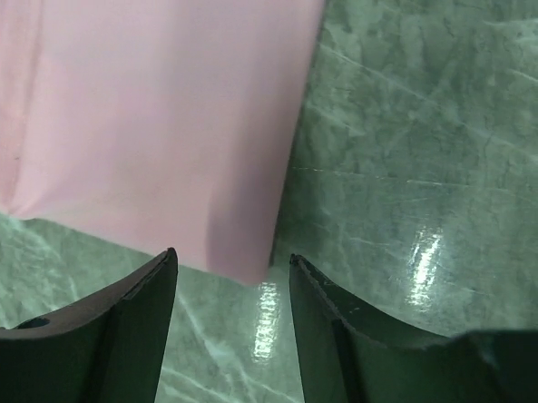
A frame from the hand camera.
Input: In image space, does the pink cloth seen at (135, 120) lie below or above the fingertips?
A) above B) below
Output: A)
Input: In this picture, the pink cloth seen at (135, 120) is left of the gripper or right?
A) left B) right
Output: A)
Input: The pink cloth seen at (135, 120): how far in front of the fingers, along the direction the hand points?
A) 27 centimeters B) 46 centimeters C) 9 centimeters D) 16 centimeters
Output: C)
